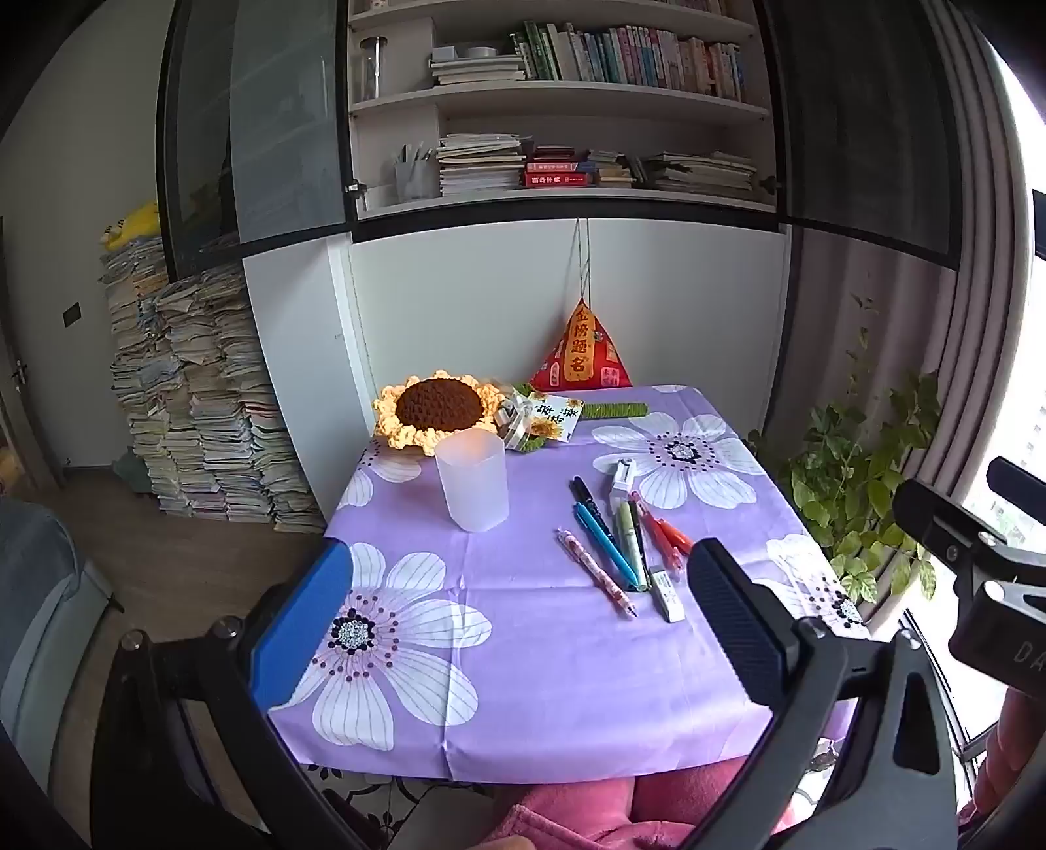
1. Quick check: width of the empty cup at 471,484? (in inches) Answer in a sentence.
The empty cup at 471,484 has a width of 2.9 inches.
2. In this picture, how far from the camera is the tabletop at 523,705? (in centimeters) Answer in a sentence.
From where the picture was taken, the tabletop at 523,705 is about 26.3 centimeters away.
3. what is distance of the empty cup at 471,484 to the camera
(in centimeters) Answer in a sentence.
The estimated depth of the empty cup at 471,484 from the camera is 40.8 centimeters.
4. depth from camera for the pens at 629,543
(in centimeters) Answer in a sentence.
The camera is separated from the pens at 629,543 by 39.7 centimeters.
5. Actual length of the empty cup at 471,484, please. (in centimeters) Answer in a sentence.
At full length, the empty cup at 471,484 measures close to 11.7 centimeters.
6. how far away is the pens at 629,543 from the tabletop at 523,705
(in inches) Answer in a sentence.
A string stretched from the tabletop at 523,705 to the pens at 629,543 would measure 7.9 inches.
